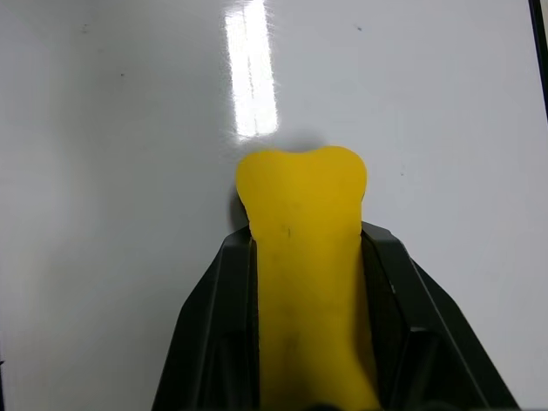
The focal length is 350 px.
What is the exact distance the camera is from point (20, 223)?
94 mm

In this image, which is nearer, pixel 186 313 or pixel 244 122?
pixel 186 313

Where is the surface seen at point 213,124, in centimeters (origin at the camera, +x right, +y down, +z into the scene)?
(-1.9, -2.6, 10.8)

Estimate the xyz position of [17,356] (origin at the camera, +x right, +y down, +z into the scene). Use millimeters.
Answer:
(-69, 41, 91)

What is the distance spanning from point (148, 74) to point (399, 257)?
9.0 cm

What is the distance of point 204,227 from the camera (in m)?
0.105

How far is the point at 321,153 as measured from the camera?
92 millimetres

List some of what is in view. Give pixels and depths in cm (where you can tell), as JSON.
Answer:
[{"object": "whiteboard", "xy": [126, 127]}, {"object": "yellow eraser", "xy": [304, 283], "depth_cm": 8.0}]

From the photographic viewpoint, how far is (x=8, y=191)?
95 mm

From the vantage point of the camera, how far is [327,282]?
0.081 metres

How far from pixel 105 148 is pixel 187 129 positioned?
0.081ft

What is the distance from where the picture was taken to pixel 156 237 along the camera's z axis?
0.333 feet

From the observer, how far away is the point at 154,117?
105 millimetres

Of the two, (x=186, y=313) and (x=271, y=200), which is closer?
(x=186, y=313)

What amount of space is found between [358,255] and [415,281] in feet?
0.057

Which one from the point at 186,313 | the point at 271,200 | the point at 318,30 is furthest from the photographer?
the point at 318,30

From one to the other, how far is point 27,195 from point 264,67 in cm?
8.1

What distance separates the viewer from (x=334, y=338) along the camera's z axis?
0.252 ft
